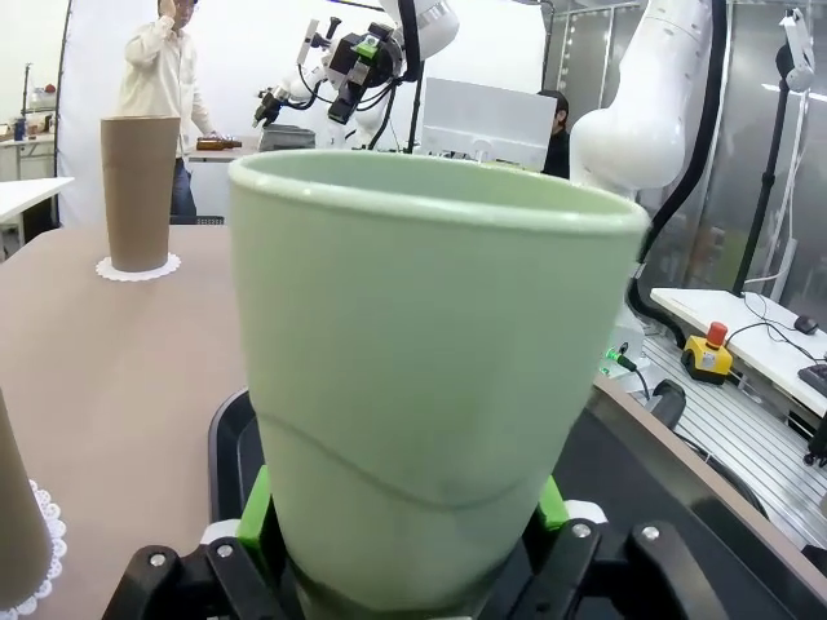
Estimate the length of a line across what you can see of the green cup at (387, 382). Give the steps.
Real span ≈ 5.9 cm
Edges: (247, 376), (589, 391)
Span in pixels = √((589 - 247)² + (391 - 376)²) = 342 px
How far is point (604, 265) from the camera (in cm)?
6.1
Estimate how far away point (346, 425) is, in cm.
6.8
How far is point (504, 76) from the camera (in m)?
2.955
